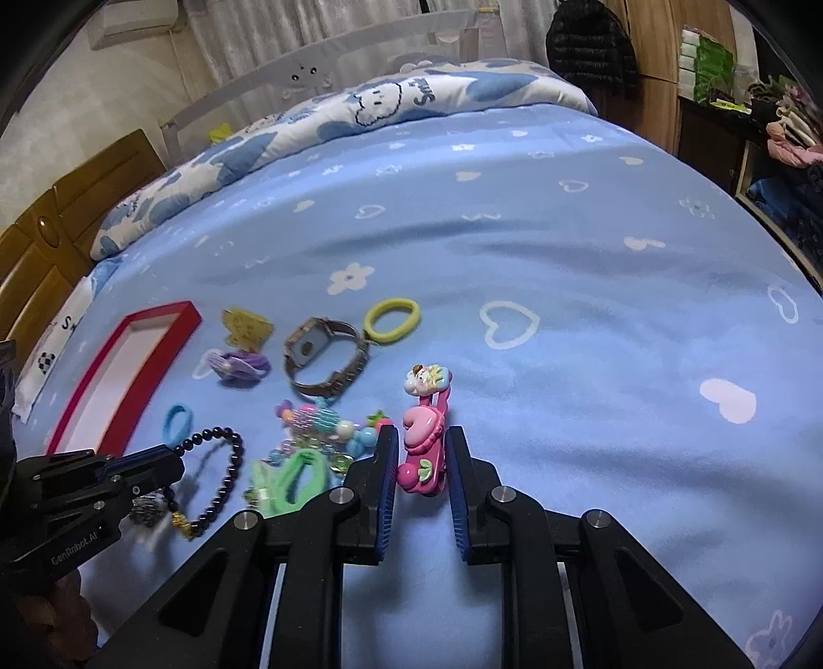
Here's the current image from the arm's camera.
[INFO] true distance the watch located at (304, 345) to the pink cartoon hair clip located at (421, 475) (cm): 13.5
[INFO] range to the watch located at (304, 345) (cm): 20.8
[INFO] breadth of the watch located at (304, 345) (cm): 5.8
